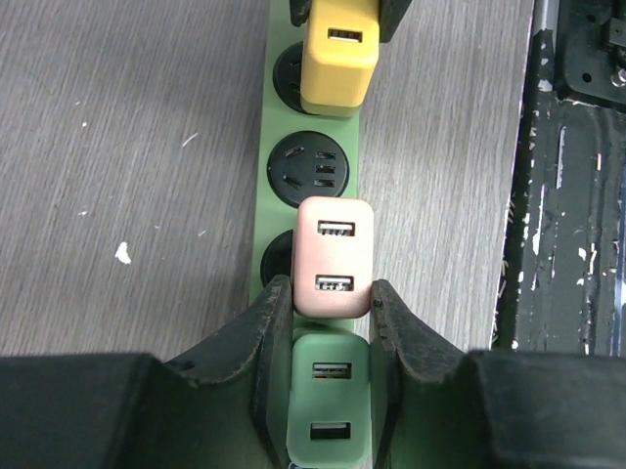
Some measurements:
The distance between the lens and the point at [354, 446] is 0.13m.
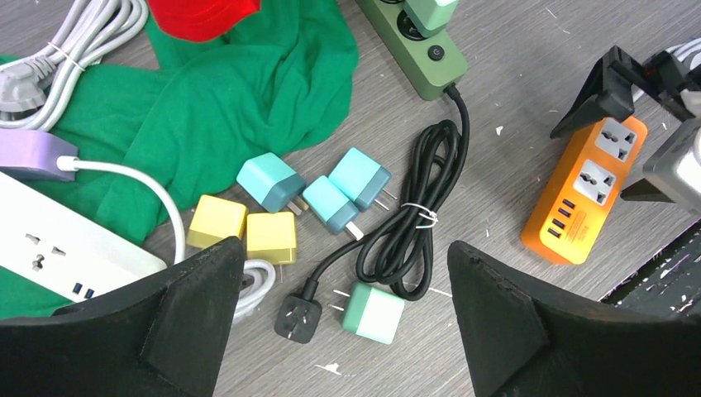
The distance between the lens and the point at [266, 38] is 0.32m.
